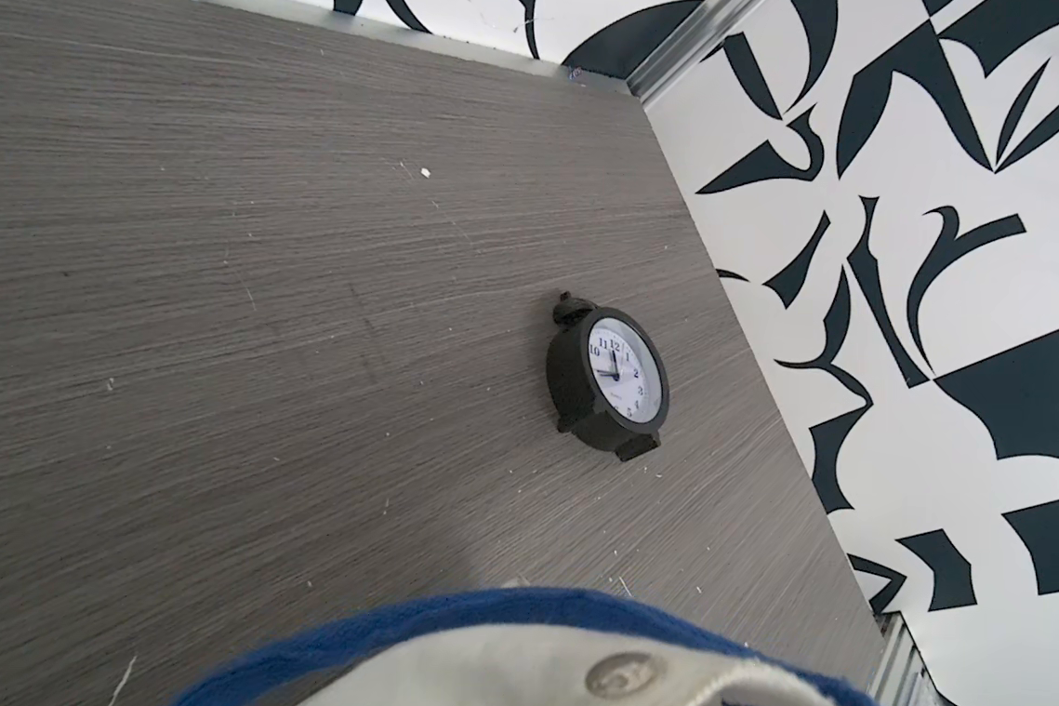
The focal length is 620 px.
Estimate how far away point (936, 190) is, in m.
0.669
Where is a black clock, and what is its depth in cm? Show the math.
Location: (608, 379)
Edges: (597, 448), (618, 310)
Apparent span = sqrt((618 - 597)^2 + (448 - 310)^2) = 140 px
Actual span: about 11.0 cm
Depth = focal length * actual span / apparent span = 620 * 11.0 / 140 = 48.7 cm
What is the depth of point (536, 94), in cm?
61.9
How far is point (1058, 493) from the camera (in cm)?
67.2
